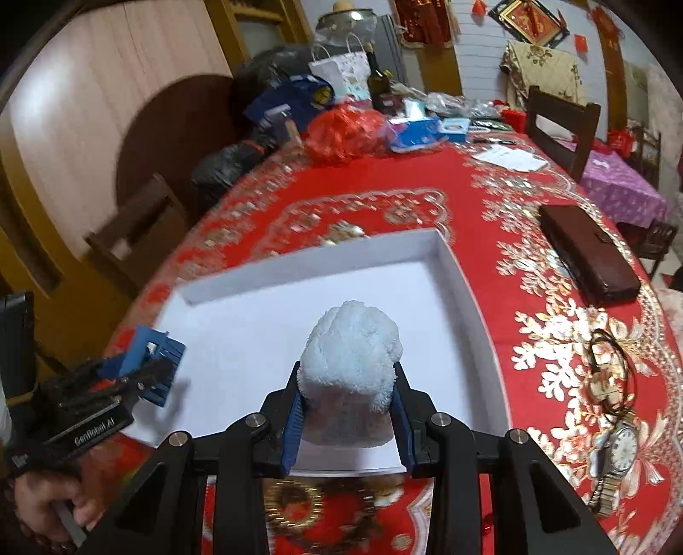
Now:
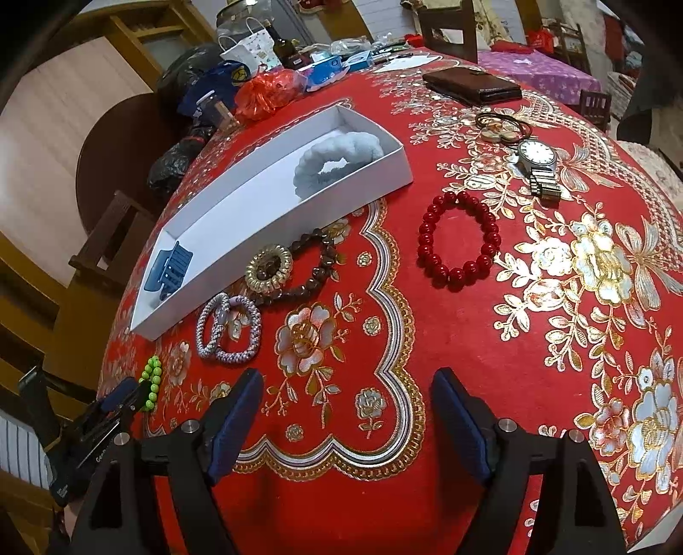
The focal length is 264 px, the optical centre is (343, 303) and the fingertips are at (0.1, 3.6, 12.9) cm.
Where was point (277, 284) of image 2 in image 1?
[300, 529]
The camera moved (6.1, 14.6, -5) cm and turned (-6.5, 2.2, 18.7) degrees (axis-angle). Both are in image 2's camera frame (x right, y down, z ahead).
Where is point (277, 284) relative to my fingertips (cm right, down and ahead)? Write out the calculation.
Match in image 1: (300, 529)
Lens distortion: too large to triangulate
Depth: about 18.4 cm
Right of the camera = (x - centre x) * depth / focal length = (277 - 343) * 18.4 / 264 = -4.6 cm
Down from the camera = (y - centre y) * depth / focal length = (284 - 303) * 18.4 / 264 = -1.3 cm
From the fingertips = (right, down, depth) - fingertips = (-4.6, -1.3, 18.4) - (0.1, 3.6, 12.9) = (-4.7, -4.9, 5.5) cm
Between the fingers? no
